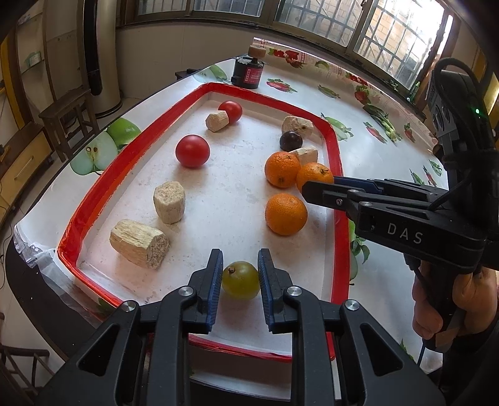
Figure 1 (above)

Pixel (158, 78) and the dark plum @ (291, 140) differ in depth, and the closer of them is the dark plum @ (291, 140).
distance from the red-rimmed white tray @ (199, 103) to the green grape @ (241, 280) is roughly 25 cm
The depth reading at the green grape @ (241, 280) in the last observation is 11 cm.
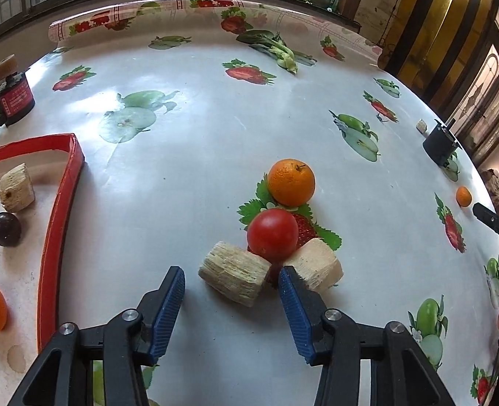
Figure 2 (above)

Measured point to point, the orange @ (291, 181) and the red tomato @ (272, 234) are 4 cm apart.
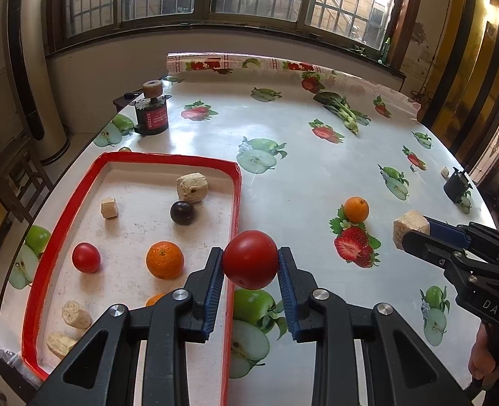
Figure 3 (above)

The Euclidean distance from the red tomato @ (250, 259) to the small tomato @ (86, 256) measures 17 cm.
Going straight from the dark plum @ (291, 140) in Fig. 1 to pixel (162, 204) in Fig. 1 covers 16 cm.
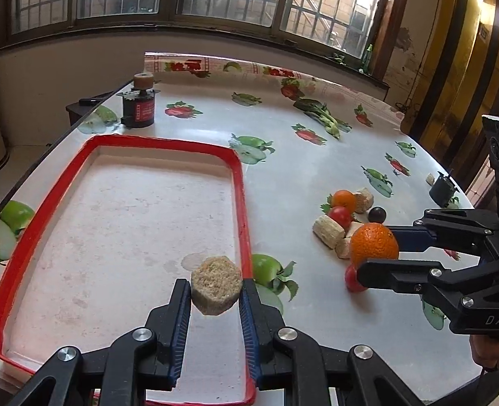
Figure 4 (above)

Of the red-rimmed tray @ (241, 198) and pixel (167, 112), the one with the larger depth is pixel (167, 112).
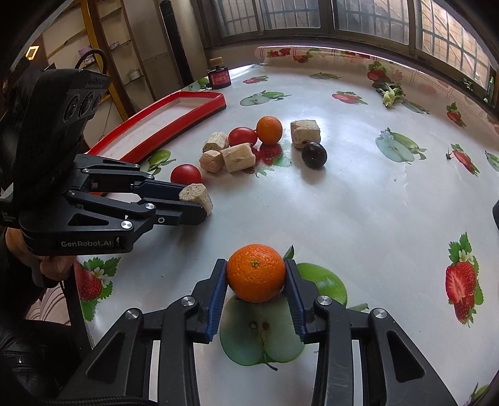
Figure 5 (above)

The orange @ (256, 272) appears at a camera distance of 10 cm.
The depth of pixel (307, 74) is 44 cm.
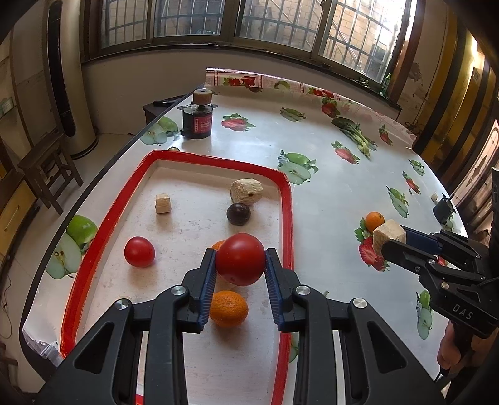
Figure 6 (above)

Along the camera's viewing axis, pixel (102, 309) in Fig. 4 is 17 cm out.
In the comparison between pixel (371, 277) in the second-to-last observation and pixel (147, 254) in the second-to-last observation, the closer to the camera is pixel (371, 277) in the second-to-last observation.
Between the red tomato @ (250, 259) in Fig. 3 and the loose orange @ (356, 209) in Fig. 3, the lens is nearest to the red tomato.
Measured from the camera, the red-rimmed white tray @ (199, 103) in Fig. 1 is 25 cm away.
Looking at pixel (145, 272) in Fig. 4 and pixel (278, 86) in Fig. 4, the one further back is pixel (278, 86) in Fig. 4.
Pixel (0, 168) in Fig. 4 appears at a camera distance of 116 cm.
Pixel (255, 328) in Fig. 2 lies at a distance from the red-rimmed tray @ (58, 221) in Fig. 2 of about 14 cm.
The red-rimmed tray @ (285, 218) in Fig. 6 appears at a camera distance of 23 cm.
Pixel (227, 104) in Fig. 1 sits 22 cm from the camera.
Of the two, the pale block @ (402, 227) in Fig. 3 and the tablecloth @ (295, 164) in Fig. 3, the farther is the tablecloth.
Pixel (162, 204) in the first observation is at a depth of 12 cm.
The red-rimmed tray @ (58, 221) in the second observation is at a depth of 10 cm.
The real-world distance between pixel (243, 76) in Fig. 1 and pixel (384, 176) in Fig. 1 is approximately 32 cm.
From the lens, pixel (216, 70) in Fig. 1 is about 32 cm away.
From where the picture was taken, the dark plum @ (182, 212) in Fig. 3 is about 22 cm away.
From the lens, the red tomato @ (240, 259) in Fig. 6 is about 11 cm away.
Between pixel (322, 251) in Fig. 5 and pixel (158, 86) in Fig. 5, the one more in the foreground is pixel (322, 251) in Fig. 5.
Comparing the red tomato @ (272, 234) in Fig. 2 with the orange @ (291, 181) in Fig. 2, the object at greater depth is the orange.
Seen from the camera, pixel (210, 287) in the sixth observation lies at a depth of 9 cm.
